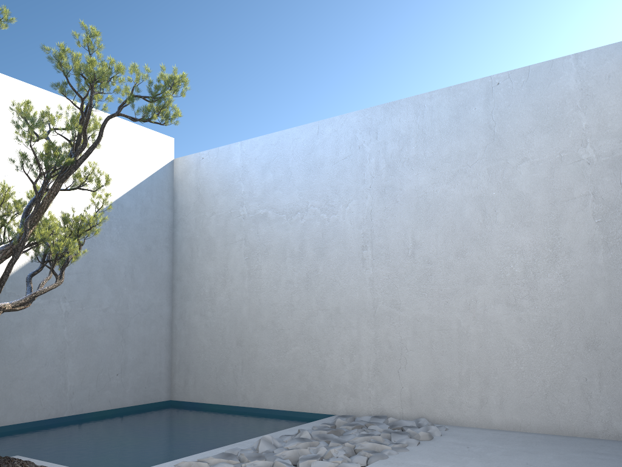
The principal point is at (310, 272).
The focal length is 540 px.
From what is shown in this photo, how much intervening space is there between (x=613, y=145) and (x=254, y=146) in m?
3.30

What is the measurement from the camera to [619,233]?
3693 mm

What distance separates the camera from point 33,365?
471 centimetres

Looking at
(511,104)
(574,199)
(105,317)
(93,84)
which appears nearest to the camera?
(93,84)

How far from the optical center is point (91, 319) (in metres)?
5.22

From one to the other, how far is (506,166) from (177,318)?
3788mm

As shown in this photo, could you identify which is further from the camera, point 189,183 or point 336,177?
point 189,183

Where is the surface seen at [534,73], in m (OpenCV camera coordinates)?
(1.70, -1.51, 4.09)

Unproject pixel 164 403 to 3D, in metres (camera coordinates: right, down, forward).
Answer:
(-1.61, 1.44, 5.89)

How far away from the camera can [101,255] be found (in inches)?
211

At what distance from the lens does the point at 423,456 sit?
3.24 meters

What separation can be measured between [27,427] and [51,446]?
957 mm

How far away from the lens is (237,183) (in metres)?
5.68

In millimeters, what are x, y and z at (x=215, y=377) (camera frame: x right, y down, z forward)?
(-996, 1103, 5631)

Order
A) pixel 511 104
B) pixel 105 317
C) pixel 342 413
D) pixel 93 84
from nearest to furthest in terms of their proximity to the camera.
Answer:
pixel 93 84
pixel 511 104
pixel 342 413
pixel 105 317

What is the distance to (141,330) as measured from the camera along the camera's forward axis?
5.71 meters

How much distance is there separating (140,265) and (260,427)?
233cm

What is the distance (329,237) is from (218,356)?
177 cm

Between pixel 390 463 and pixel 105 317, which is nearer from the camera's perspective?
pixel 390 463

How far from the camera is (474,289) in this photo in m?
4.21

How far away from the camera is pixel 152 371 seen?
5.79 meters

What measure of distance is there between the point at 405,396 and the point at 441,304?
0.83 meters

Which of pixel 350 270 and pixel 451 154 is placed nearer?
pixel 451 154
